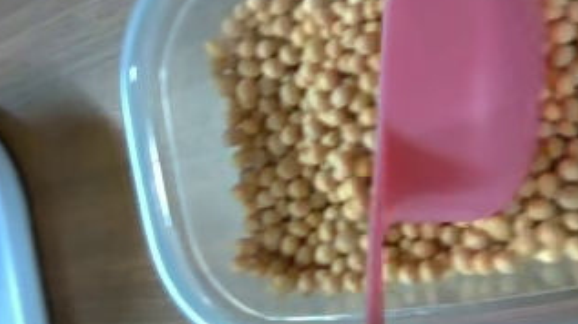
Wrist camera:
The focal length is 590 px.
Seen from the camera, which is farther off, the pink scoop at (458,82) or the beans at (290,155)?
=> beans
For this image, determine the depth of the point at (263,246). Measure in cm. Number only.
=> 18.1
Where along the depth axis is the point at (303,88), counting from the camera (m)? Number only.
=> 0.178
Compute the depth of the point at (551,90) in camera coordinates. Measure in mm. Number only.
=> 143
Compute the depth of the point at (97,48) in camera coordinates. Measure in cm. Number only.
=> 30.0
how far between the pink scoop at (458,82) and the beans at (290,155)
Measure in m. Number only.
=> 0.065
